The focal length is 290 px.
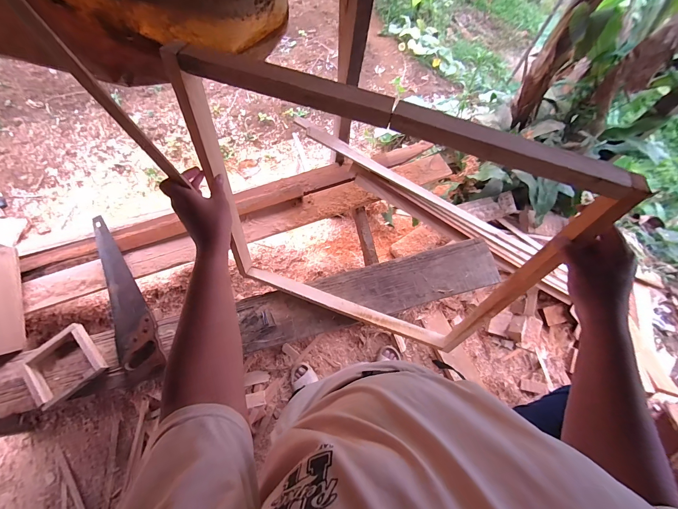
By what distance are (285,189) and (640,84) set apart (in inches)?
51.48

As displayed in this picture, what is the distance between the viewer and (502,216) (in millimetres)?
1496

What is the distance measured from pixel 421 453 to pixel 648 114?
5.972 ft

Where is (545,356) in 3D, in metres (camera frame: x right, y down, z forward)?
(0.959, 0.474, 1.363)

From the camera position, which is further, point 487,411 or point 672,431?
point 672,431

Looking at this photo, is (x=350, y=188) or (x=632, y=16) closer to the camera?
(x=350, y=188)

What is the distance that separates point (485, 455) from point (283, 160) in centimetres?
249.7

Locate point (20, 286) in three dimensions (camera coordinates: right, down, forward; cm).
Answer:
(-87.7, 8.8, 81.2)

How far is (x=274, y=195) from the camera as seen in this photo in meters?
0.95

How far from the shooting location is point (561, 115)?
4.829 feet

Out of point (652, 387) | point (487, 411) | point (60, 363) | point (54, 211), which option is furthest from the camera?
point (54, 211)

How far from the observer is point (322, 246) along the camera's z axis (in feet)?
4.74

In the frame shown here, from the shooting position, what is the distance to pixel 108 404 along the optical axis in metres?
1.30

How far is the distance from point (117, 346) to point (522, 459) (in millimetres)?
914

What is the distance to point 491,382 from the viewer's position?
1.35 meters

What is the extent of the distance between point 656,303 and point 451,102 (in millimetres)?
1631

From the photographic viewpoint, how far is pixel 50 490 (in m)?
1.22

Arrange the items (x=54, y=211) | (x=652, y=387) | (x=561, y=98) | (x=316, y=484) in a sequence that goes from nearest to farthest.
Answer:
(x=316, y=484) < (x=652, y=387) < (x=561, y=98) < (x=54, y=211)

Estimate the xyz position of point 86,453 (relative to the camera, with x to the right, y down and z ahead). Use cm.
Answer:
(-107.9, 85.0, 125.8)

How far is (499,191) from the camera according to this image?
1380 mm

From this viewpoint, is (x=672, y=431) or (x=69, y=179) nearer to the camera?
(x=672, y=431)

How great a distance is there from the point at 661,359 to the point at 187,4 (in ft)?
7.33

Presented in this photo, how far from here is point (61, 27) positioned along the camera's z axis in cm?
61.3
